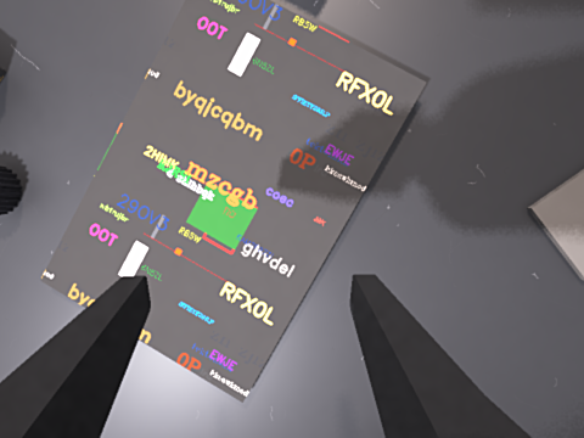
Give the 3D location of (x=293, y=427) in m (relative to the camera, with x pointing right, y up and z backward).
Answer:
(0.001, -0.120, -0.210)

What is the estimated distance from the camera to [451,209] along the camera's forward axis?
0.204m

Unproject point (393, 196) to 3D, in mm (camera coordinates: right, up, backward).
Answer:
(56, 12, -205)

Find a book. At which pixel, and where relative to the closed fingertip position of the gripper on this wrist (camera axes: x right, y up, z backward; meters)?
(232,180), offset (-0.020, 0.042, -0.088)

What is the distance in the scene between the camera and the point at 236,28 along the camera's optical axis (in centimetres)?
19.5

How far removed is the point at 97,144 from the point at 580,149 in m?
0.268

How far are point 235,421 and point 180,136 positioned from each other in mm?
167

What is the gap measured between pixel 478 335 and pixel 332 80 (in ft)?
0.523

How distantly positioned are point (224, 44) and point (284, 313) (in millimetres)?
149

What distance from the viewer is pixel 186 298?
200 mm

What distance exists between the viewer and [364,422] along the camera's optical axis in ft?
0.684

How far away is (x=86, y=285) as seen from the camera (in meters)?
0.202

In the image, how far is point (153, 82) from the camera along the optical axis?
198 mm

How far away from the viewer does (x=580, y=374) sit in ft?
0.666

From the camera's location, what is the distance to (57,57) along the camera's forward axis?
210 mm
